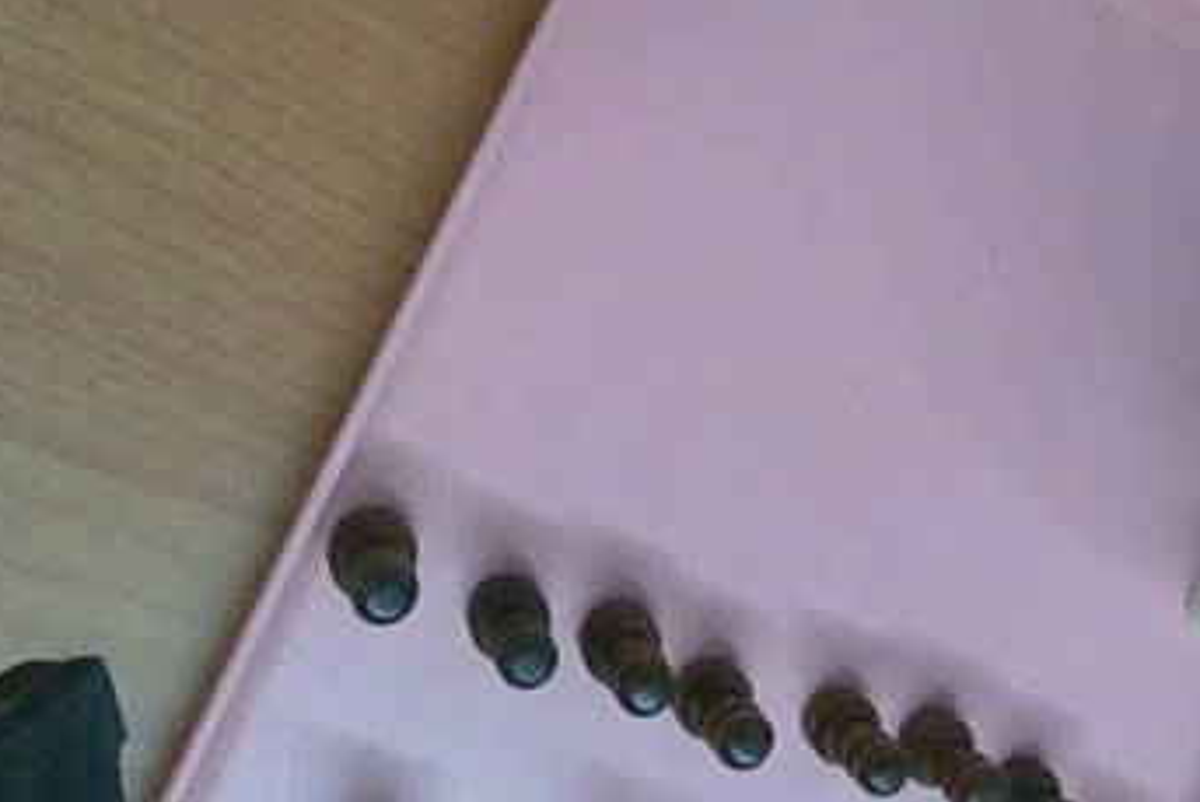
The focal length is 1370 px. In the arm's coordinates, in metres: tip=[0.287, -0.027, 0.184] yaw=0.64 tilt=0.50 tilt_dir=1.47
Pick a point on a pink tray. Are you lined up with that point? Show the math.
Pink tray: pixel (911, 295)
Spot straight below the gripper: (442, 379)
Error right in the picture: about 0.095 m
Error up in the picture: about 0.013 m
Picture right, in the arm's axes = (cos(yaw), sin(yaw)) = (cos(0.64), sin(0.64)) = (0.802, 0.597)
Picture up, in the arm's axes = (-sin(yaw), cos(yaw)) = (-0.597, 0.802)
Move = error right * picture right + error up * picture up = 0.095 * (0.802, 0.597) + 0.013 * (-0.597, 0.802) = (0.068, 0.067) m
New position = tip + move = (0.287, -0.027) + (0.068, 0.067) = (0.355, 0.040) m
Length of the move = sqrt(0.068^2 + 0.067^2) = 0.095 m
Lined up (within 0.02 m)? 0.095 >= 0.02, so no
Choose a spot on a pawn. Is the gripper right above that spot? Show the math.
Pawn: pixel (505, 614)
Spot straight below the gripper: (442, 379)
Error right in the picture: about 0.009 m
Error up in the picture: about -0.042 m
Picture right, in the arm's axes = (cos(yaw), sin(yaw)) = (cos(0.64), sin(0.64)) = (0.802, 0.597)
Picture up, in the arm's axes = (-sin(yaw), cos(yaw)) = (-0.597, 0.802)
Move = error right * picture right + error up * picture up = 0.009 * (0.802, 0.597) + (-0.042) * (-0.597, 0.802) = (0.032, -0.028) m
New position = tip + move = (0.287, -0.027) + (0.032, -0.028) = (0.319, -0.055) m
Length of the move = sqrt(0.032^2 + (-0.028)^2) = 0.043 m
Lined up (within 0.02 m)? 0.043 >= 0.02, so no
